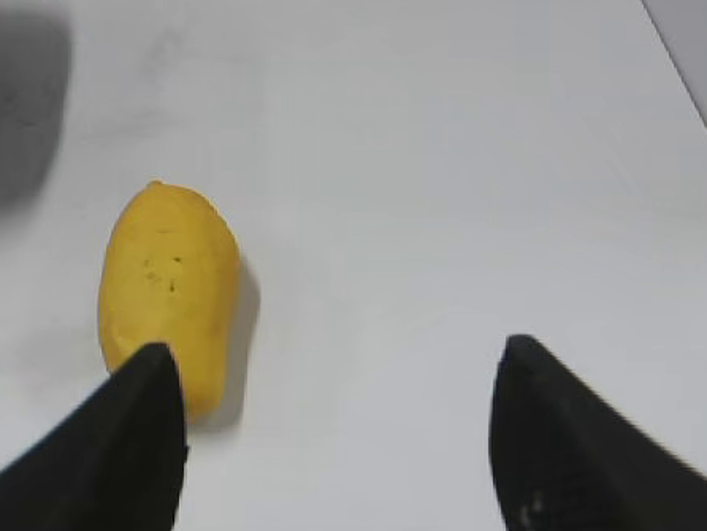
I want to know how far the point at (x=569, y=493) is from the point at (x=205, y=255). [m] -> 0.268 m
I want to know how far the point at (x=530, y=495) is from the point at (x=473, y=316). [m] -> 0.282 m
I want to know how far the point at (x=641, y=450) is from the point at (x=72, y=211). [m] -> 0.377 m
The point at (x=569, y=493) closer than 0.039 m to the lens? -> nope
